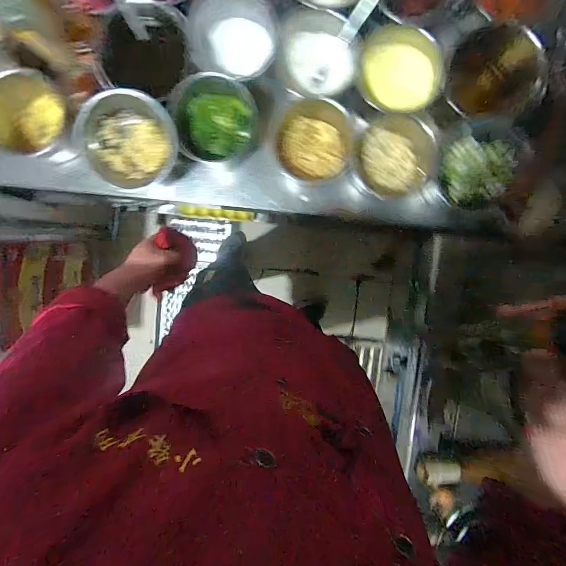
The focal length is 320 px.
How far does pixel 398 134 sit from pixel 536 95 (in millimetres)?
232

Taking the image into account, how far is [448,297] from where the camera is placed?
28.46 inches

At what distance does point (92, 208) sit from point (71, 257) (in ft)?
0.701

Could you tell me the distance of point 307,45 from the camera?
2.031ft

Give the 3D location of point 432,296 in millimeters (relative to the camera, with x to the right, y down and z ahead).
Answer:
(343, 31, 746)

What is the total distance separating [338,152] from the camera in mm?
660

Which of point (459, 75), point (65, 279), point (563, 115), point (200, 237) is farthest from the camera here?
point (200, 237)

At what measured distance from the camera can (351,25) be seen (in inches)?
22.68

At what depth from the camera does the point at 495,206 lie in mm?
609

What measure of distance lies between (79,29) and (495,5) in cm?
80.5

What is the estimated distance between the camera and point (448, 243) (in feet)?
2.274

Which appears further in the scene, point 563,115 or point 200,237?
point 200,237

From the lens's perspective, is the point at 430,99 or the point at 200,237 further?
the point at 200,237

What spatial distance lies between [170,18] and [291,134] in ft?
0.947

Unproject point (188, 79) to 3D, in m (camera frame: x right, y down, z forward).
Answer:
(-0.173, -0.373, 0.595)

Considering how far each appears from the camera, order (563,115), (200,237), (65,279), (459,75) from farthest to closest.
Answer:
1. (200,237)
2. (65,279)
3. (459,75)
4. (563,115)

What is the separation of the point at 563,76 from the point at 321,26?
0.414 metres

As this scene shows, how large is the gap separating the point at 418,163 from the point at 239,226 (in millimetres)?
989

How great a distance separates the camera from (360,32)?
586 millimetres

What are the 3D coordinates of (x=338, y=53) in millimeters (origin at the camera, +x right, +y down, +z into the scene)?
(104, -432, 611)

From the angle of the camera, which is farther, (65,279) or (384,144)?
(65,279)

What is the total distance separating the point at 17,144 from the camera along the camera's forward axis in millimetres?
675

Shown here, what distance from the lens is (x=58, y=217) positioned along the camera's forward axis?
117.1 centimetres
